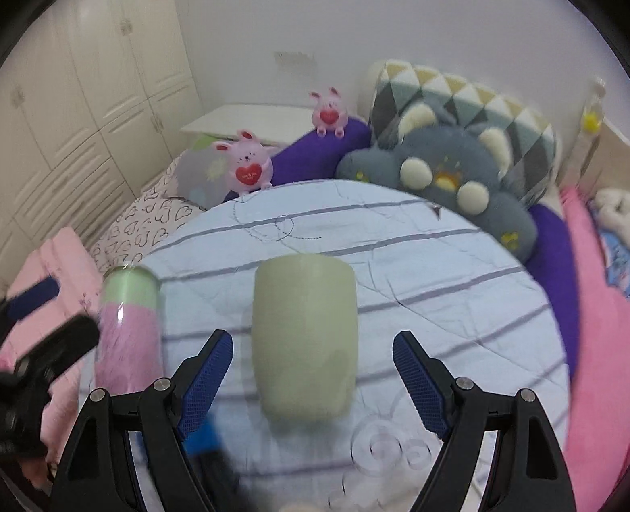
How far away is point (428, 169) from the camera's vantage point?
61.8 cm

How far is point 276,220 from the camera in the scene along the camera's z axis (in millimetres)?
282

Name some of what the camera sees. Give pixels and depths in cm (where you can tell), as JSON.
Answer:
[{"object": "pale green cup", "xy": [304, 336], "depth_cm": 13.6}, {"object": "round striped table", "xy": [457, 284], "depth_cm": 21.7}, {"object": "grey plush cushion", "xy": [441, 183], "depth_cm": 61.1}, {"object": "pink bed", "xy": [606, 336]}]

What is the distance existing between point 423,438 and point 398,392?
1.77 inches

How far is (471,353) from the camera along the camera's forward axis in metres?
0.174

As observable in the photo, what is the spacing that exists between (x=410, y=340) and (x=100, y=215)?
72.55 inches

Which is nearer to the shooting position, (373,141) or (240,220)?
(240,220)

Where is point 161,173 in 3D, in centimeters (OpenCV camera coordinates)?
(-112.5, -62.6, 150.4)

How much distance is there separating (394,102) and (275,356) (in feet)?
2.791

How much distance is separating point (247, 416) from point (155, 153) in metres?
1.851

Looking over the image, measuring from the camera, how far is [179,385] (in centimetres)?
6.8

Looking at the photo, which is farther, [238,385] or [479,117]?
[479,117]

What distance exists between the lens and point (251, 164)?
0.490 metres

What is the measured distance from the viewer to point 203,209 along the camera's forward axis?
3.161ft

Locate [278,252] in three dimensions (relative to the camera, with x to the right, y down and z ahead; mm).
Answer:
(-38, -4, 254)

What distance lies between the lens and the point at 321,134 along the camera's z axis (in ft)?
2.282

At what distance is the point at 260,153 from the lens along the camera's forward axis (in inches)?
19.46

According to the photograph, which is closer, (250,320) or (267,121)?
(250,320)
